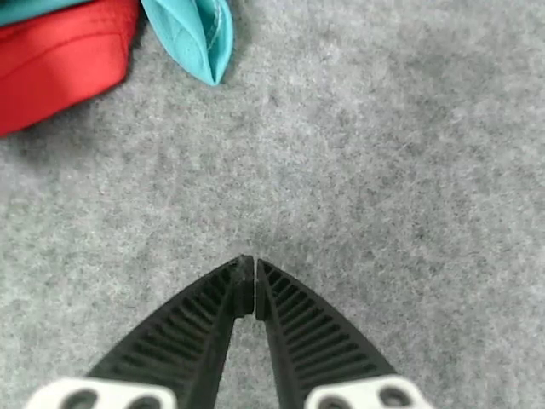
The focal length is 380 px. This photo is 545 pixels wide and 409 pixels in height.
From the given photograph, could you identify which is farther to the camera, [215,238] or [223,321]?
[215,238]

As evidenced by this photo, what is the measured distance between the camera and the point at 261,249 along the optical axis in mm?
137

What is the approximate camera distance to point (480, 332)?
13.9 centimetres

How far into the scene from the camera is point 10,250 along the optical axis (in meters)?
0.133

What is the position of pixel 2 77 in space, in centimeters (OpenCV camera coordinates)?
(-8.8, -4.0, 12.1)

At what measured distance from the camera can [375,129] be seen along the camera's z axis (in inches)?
5.66

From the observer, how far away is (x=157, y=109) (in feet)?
0.458

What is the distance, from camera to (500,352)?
0.455 ft

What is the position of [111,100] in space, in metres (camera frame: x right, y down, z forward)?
(-0.061, -0.037, 0.139)

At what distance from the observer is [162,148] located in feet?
0.454

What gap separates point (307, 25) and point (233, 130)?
0.050 metres

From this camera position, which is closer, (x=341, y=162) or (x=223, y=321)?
(x=223, y=321)

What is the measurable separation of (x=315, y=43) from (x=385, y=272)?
0.089 meters

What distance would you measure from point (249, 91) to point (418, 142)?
0.216 ft

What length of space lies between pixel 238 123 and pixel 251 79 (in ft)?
0.057

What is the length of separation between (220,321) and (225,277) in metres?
0.021

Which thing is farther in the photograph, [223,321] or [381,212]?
[381,212]

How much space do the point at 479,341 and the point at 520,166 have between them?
0.219 ft

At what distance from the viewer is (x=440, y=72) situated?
0.147 metres

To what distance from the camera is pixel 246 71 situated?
143 mm

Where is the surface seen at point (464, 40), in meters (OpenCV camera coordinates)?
(0.071, -0.063, 0.149)
